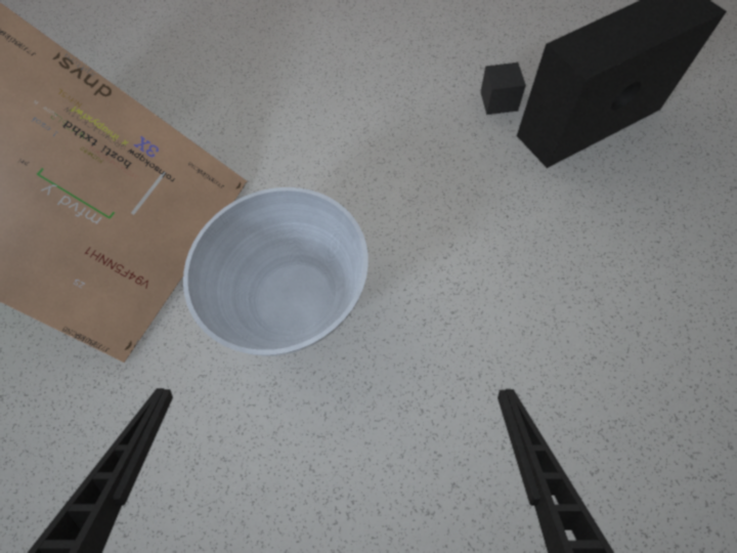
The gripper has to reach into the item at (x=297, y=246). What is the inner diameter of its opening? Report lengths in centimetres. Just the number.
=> 11.7
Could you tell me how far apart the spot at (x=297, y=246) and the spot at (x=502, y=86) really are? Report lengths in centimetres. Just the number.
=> 22.6
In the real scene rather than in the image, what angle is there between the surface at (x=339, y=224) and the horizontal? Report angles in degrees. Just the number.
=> 69
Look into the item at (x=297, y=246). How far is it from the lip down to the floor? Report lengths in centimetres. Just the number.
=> 5.7
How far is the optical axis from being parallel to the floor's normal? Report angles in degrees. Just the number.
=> 26
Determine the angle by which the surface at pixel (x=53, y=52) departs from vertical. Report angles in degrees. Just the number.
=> 52
